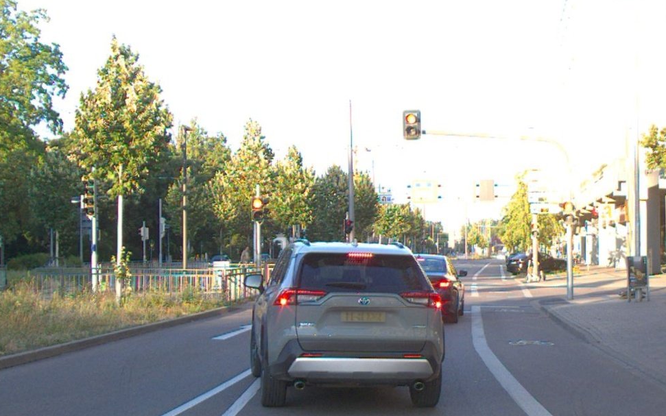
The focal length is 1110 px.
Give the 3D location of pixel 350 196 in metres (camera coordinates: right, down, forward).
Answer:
(1.12, -0.71, 71.92)

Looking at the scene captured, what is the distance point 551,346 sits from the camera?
18953mm

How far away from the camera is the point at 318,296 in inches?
414

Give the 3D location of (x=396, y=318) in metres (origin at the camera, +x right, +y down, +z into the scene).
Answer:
(0.61, 1.01, 10.58)

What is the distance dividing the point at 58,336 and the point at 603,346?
29.5 feet

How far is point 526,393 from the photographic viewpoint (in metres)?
12.8

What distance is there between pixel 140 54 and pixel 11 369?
1373 cm

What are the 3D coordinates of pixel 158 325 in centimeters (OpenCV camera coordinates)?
(-333, 215, 2149)

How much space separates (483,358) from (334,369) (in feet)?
22.2

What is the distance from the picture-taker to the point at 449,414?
11152mm

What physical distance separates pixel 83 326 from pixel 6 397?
299 inches

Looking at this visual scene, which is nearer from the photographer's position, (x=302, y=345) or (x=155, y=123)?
(x=302, y=345)

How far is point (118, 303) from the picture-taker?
25.4 metres

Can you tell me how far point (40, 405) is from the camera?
1141 cm

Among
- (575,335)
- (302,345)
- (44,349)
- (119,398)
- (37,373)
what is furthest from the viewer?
(575,335)

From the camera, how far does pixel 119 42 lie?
26.9 m

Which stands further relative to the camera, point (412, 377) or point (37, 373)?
point (37, 373)

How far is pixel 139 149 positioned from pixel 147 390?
46.4ft

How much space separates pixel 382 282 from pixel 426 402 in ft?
4.61

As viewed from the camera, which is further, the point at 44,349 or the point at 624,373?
the point at 44,349

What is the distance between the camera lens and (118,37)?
27025 mm

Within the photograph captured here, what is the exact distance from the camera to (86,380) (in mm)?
13662

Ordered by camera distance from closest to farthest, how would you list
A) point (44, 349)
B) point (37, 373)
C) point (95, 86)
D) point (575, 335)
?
point (37, 373)
point (44, 349)
point (575, 335)
point (95, 86)
